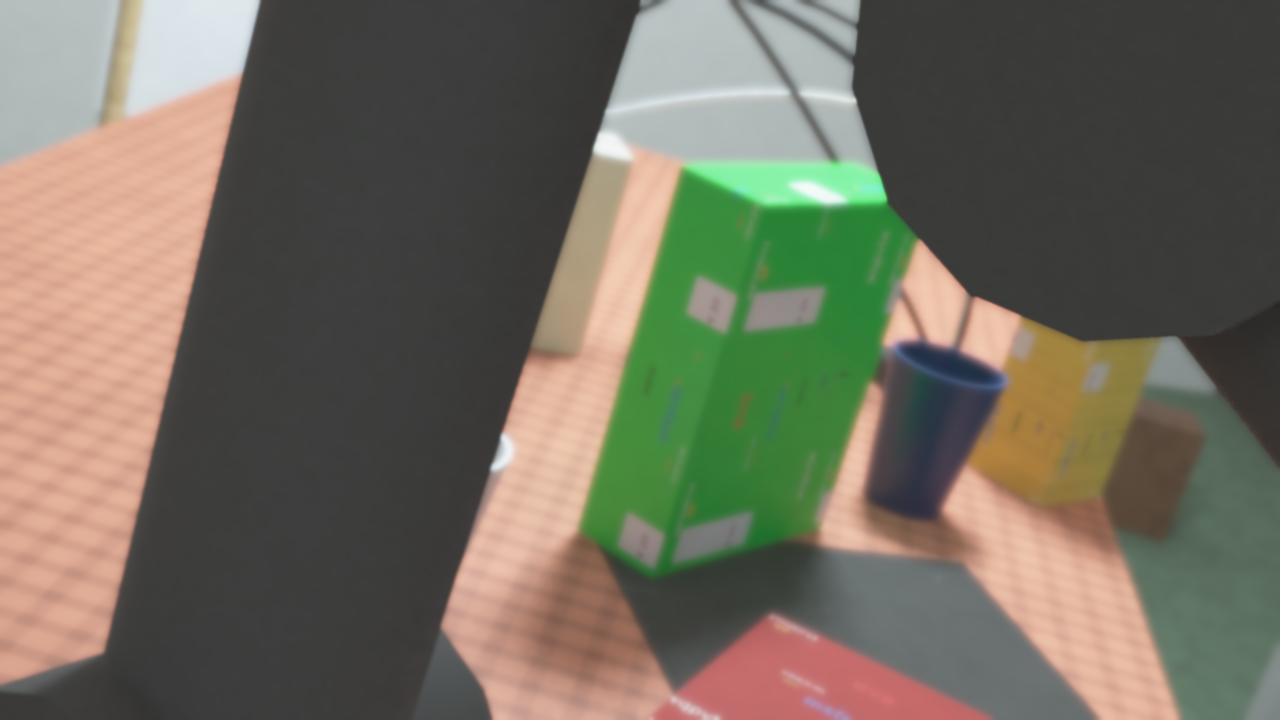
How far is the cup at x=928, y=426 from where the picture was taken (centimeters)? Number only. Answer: 106.7
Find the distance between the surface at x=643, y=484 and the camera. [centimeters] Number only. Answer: 91.2
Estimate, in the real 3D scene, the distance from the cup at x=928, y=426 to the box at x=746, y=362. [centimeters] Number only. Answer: 21.5
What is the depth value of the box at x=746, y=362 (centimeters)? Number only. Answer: 89.6
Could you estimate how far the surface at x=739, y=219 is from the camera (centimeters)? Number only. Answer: 85.7
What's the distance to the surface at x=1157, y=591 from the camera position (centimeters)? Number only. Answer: 329.0
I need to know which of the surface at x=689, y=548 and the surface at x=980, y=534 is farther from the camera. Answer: surface at x=980, y=534
